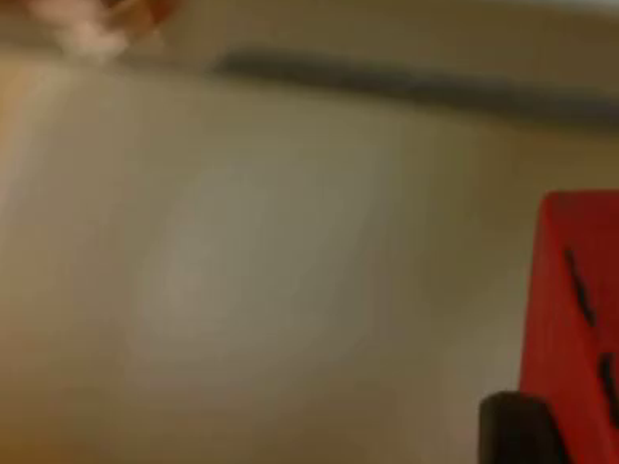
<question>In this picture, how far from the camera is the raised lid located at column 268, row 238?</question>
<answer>400 mm.</answer>
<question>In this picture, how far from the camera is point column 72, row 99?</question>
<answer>435 mm.</answer>
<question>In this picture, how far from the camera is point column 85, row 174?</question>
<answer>420 mm.</answer>
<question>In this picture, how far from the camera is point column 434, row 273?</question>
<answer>385 mm.</answer>
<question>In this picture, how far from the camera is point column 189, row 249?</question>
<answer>403 mm.</answer>
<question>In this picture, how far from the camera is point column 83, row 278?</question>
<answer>405 mm.</answer>
